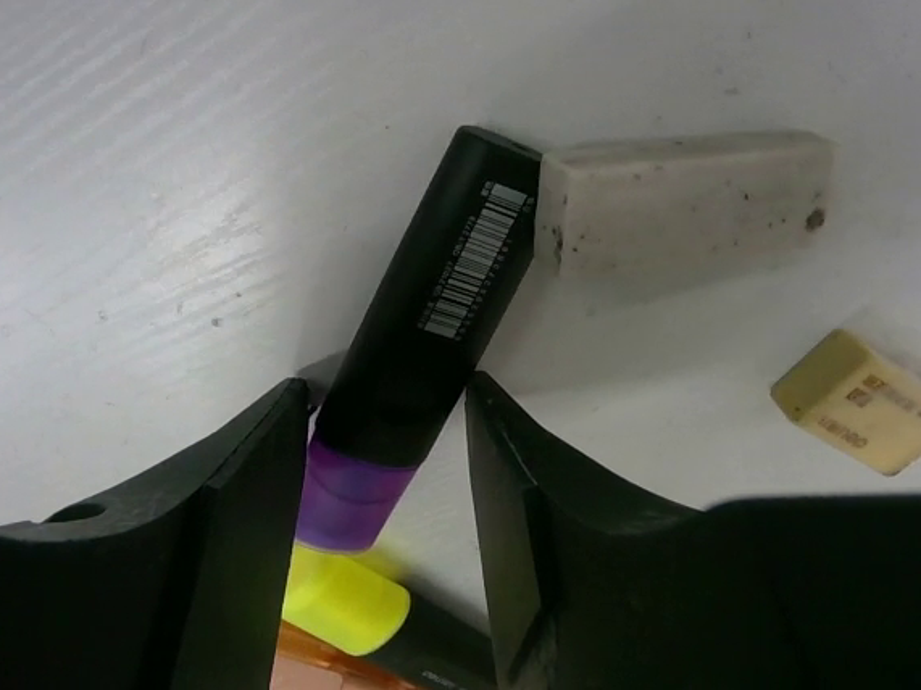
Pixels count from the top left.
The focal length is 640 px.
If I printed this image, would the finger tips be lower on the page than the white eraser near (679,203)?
Yes
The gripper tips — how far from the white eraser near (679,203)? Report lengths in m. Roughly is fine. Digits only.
0.07
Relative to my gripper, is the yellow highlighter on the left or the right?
left
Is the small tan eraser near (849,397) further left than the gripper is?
No
